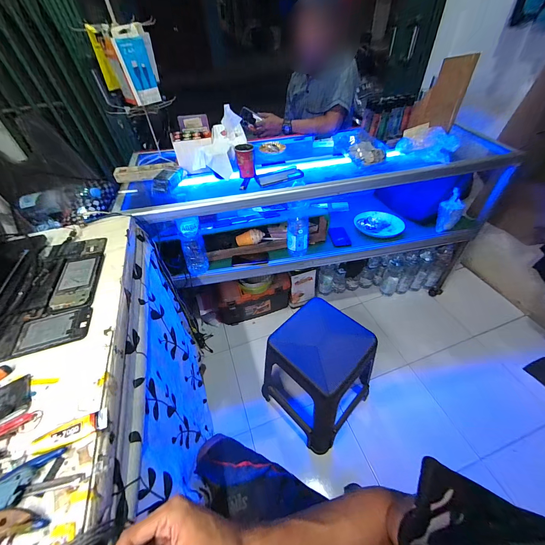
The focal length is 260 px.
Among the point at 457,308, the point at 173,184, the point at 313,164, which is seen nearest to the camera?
the point at 173,184

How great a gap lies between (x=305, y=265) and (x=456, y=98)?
90.4 cm

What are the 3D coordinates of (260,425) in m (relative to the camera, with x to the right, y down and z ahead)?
(-0.053, 0.667, 1.118)

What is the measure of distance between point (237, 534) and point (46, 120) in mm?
1477

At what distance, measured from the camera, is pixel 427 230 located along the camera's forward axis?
50.66 inches

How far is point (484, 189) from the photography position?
135.0 cm

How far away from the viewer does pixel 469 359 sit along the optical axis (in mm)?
1224

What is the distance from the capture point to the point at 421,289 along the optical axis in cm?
150.7

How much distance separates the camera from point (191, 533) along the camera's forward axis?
22.9 cm

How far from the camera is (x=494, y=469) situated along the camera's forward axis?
971 millimetres

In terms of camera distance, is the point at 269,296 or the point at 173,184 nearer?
the point at 173,184

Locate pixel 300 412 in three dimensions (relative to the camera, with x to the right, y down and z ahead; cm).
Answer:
(12.6, 63.3, 116.0)

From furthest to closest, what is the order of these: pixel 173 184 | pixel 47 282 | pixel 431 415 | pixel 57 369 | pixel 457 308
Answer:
1. pixel 457 308
2. pixel 431 415
3. pixel 173 184
4. pixel 47 282
5. pixel 57 369

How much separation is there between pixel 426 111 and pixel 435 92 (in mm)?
66

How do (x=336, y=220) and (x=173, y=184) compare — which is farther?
(x=336, y=220)

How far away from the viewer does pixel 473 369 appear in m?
1.201

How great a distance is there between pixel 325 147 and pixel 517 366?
1299 mm

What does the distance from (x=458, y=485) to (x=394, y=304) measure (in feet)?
4.647

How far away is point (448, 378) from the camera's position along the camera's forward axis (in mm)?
1186

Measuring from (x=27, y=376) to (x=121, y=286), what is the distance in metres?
0.207

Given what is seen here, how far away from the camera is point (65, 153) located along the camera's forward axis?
1.122 metres

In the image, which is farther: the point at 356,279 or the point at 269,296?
the point at 356,279

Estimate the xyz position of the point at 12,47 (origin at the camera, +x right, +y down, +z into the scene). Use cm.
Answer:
(-90.7, -78.6, 89.6)
